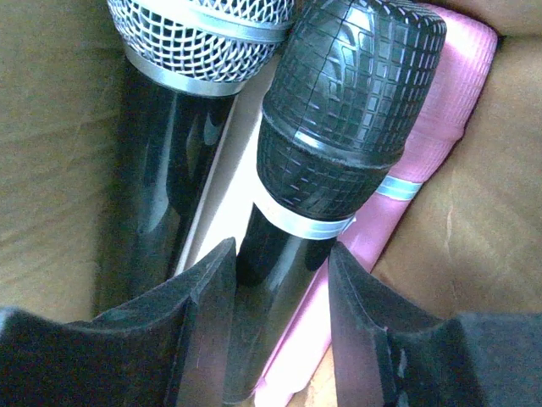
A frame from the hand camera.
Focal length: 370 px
(1) the depth at pixel column 262, row 187?
[A] 11.5 cm [B] 23.1 cm
Solution: A
(2) Camera distance of pixel column 154, row 53?
[A] 18.7 cm [B] 9.6 cm
Solution: B
(3) Does pixel column 431, row 148 or pixel column 212, row 218 sit farther from the camera?
[A] pixel column 431, row 148 [B] pixel column 212, row 218
Solution: B
(4) Is pixel column 239, row 210 at a shallower depth than pixel column 232, row 19?
[A] Yes [B] No
Solution: B
(5) What is the distance between the camera and pixel column 261, row 154?
[A] 6.8 cm [B] 18.3 cm [C] 30.0 cm [D] 11.1 cm
Solution: D
